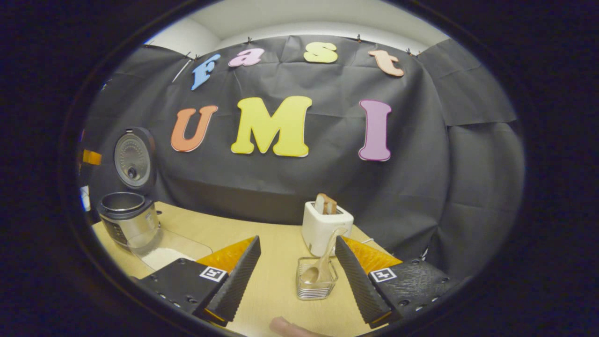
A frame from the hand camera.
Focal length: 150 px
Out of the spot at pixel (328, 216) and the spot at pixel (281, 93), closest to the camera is the spot at pixel (328, 216).
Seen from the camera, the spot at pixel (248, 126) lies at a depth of 62.2 cm.
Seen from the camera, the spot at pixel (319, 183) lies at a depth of 61.6 cm.
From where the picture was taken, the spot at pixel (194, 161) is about 65.0 cm away.
